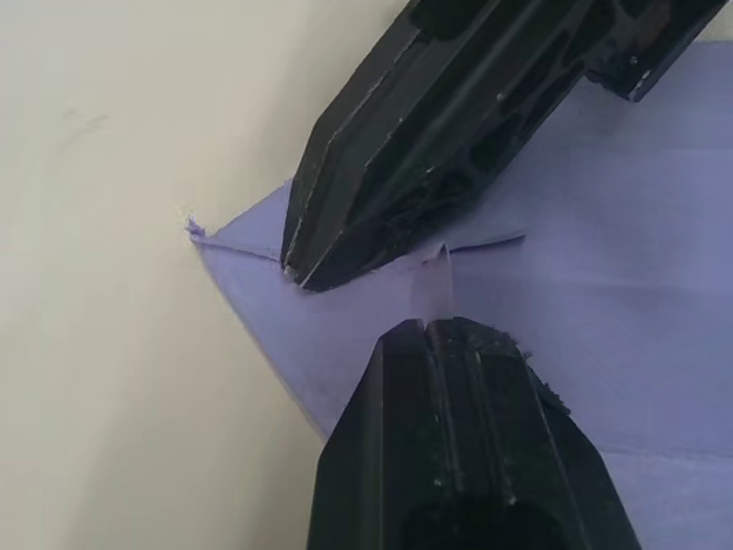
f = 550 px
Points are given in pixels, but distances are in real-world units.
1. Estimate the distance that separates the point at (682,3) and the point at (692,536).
~0.091 m.
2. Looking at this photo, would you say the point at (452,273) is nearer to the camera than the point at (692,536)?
No.
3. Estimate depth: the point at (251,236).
~0.120 m.
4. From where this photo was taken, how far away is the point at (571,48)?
~0.090 m.
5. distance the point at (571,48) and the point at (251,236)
~0.073 m.
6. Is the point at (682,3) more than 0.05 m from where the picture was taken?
Yes.
